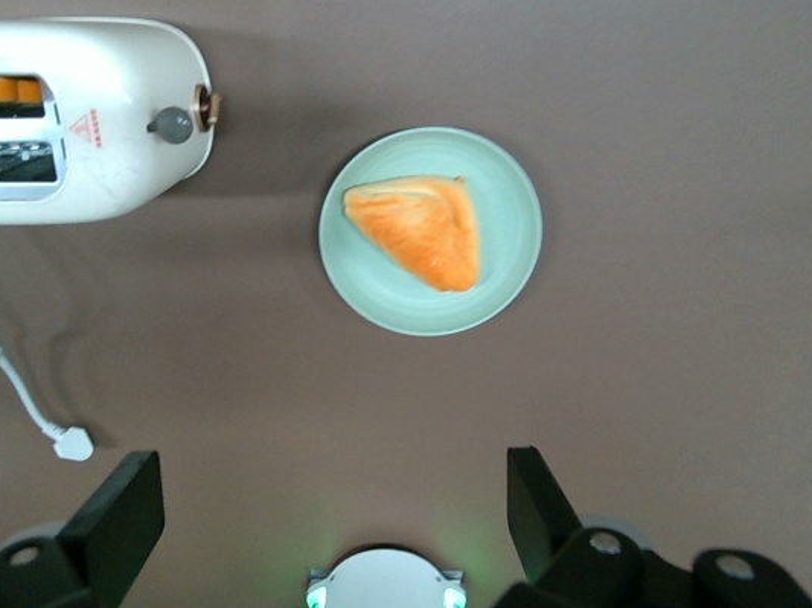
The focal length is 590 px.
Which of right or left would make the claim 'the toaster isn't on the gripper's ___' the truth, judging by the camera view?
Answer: right
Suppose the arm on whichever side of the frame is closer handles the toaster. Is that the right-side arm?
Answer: no
